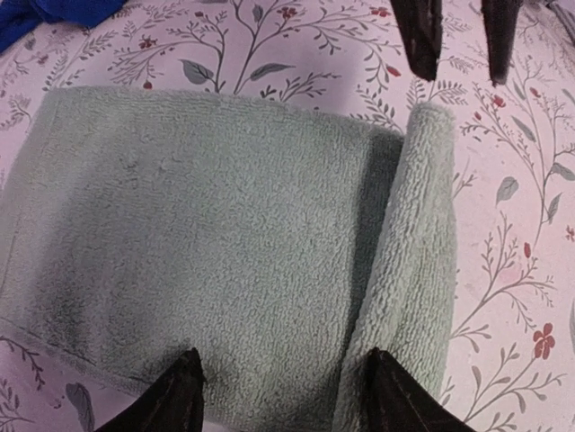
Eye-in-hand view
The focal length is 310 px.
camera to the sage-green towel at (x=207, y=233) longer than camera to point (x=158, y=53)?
no

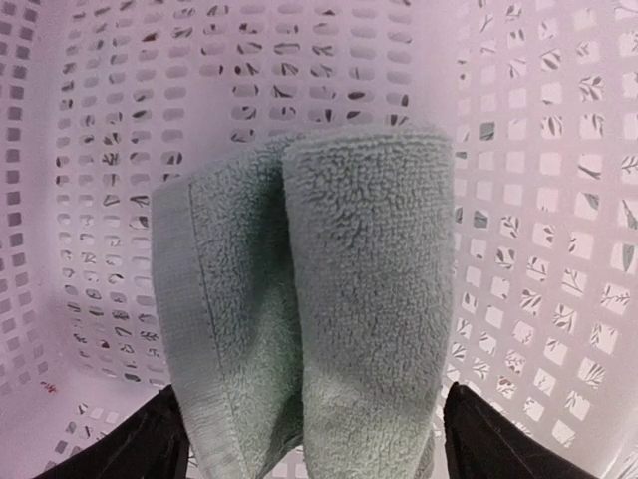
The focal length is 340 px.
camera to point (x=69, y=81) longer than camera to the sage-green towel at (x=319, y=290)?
yes

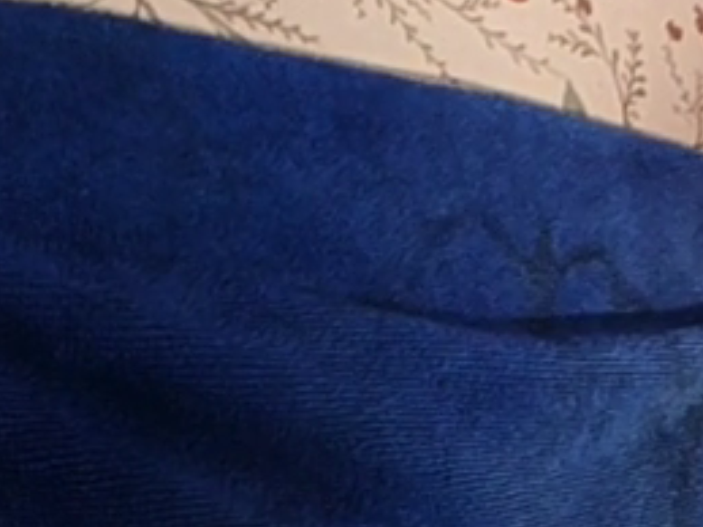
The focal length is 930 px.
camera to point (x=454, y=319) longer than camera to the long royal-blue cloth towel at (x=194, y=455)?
yes

